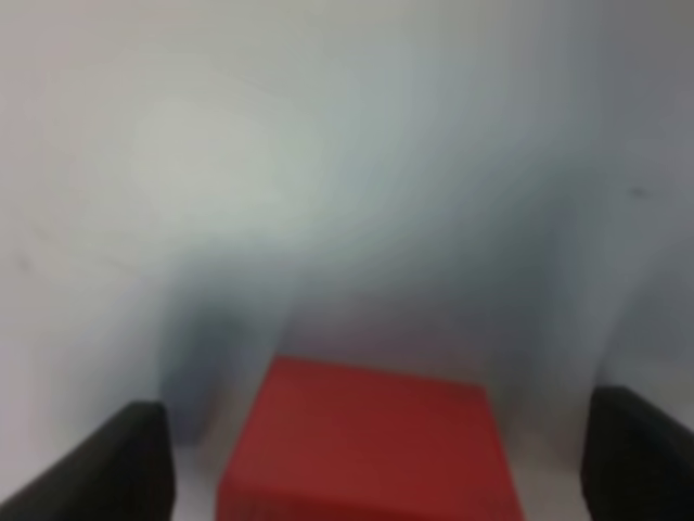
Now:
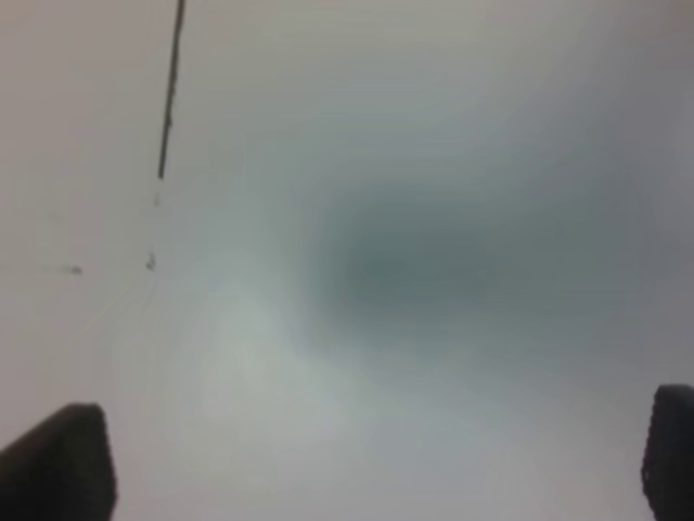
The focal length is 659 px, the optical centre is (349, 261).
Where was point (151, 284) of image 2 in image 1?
out of view
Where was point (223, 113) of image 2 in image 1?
out of view
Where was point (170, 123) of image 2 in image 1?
out of view
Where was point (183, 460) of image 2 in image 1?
out of view
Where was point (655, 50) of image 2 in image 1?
out of view
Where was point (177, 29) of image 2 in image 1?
out of view
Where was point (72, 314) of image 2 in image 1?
out of view
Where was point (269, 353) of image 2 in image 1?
out of view
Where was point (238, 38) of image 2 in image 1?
out of view
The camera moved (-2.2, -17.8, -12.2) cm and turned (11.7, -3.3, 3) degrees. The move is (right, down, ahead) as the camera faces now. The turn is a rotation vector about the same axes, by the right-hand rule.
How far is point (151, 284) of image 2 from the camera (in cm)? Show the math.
In image 1: out of view, so can't triangulate
Depth ~ 24.1 cm
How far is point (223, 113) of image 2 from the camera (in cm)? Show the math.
In image 1: out of view, so can't triangulate
Depth ~ 23.6 cm
